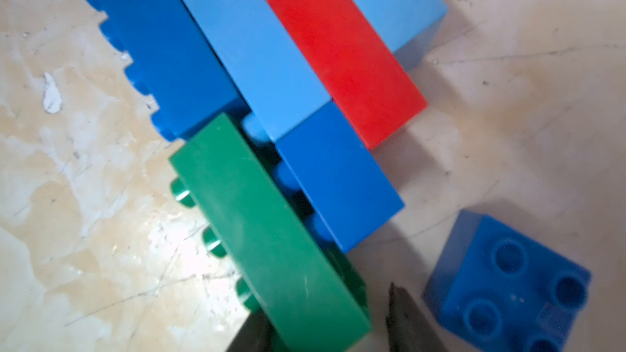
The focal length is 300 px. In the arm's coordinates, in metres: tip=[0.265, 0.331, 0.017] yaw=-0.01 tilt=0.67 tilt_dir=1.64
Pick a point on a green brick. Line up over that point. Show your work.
Green brick: pixel (270, 251)
Where the gripper would land: (331, 314)
Error right in the picture: about -0.014 m
Error up in the picture: about 0.021 m
Picture right, in the arm's axes = (cos(yaw), sin(yaw)) = (cos(-0.01), sin(-0.01)) = (1.000, -0.010)
Picture up, in the arm's axes = (-sin(yaw), cos(yaw)) = (0.010, 1.000)
Move = error right * picture right + error up * picture up = -0.014 * (1.000, -0.010) + 0.021 * (0.010, 1.000) = (-0.014, 0.021) m
New position = tip + move = (0.265, 0.331) + (-0.014, 0.021) = (0.251, 0.352) m
Distance to move = sqrt((-0.014)^2 + 0.021^2) = 0.025 m
Lined up before the move (within 0.02 m)? 0.025 >= 0.02, so no
